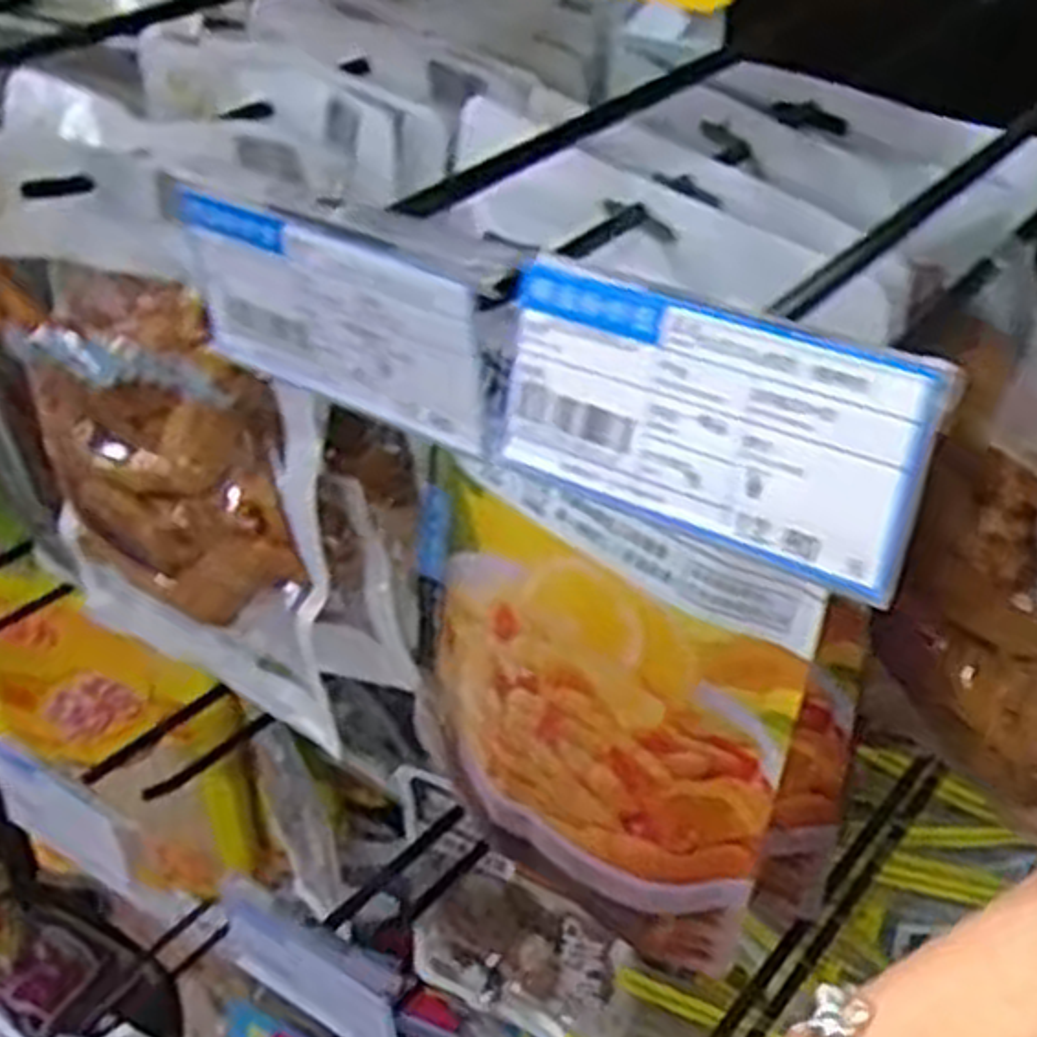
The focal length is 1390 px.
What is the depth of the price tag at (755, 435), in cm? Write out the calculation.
Edges: (510, 367), (923, 491)
Actual size ≈ 7.4 cm
Size in the image = √((923 − 510)² + (491 − 367)²) = 431 px
Depth = focal length × actual size ÷ size in the image = 1390 × 7.4 ÷ 431 = 23.9 cm
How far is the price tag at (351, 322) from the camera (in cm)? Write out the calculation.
Edges: (180, 192), (482, 451)
Actual size ≈ 8.2 cm
Size in the image = √((482 − 180)² + (451 − 192)²) = 398 px
Depth = focal length × actual size ÷ size in the image = 1390 × 8.2 ÷ 398 = 28.6 cm
